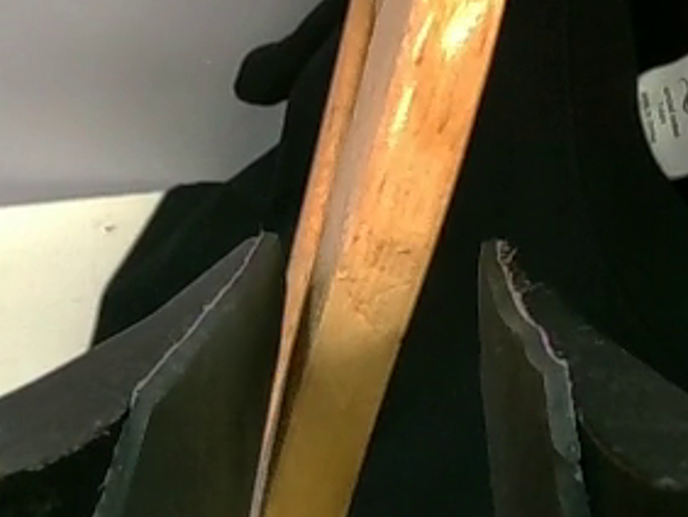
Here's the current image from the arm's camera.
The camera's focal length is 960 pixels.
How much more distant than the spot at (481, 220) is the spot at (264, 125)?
About 278 millimetres
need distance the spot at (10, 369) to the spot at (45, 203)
About 111 millimetres
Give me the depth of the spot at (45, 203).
About 591 millimetres
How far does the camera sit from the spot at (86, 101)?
About 528 millimetres
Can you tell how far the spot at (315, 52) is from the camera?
About 425 millimetres
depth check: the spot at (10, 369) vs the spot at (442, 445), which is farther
The spot at (10, 369)
